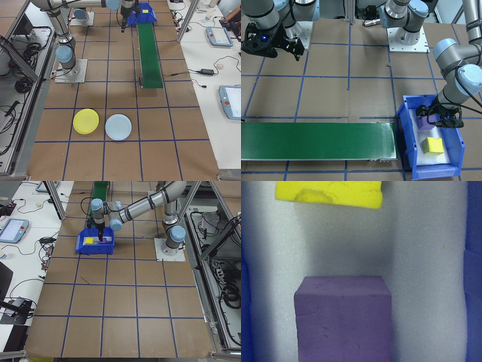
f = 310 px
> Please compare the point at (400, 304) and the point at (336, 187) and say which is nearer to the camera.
That's the point at (336, 187).
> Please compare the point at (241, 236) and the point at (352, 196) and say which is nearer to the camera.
That's the point at (352, 196).
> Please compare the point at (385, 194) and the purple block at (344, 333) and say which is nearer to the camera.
That's the purple block at (344, 333).
